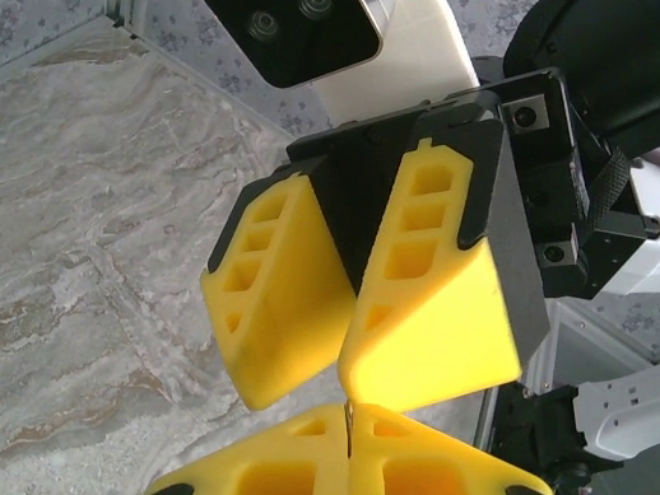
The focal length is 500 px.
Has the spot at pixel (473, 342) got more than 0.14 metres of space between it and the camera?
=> No.
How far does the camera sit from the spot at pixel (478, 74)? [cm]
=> Close to 20 centimetres.
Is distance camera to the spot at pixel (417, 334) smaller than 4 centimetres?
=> No.
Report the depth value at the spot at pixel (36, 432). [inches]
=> 17 inches.
